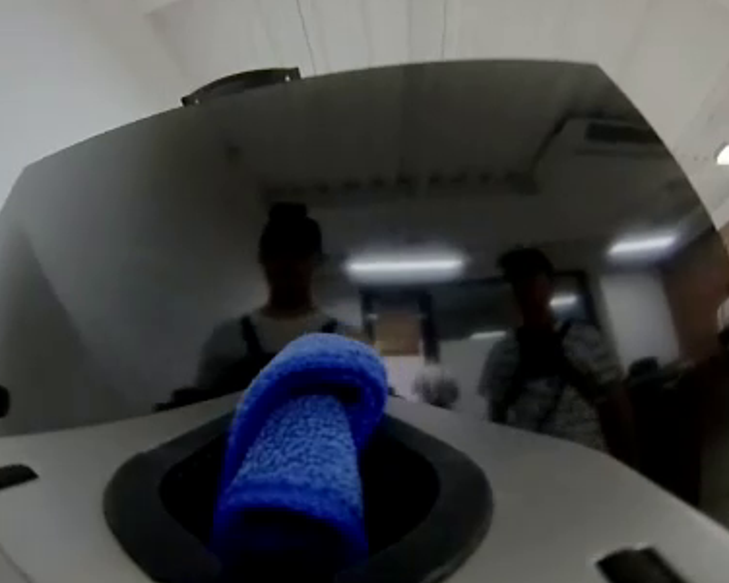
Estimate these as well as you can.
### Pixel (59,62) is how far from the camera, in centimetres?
46.3 cm

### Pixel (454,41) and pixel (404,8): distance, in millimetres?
346 mm

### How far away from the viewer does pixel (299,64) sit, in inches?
50.3 in

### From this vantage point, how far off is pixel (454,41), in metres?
1.227 m

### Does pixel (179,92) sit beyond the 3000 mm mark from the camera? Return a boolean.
False

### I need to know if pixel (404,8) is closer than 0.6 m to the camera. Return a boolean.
False

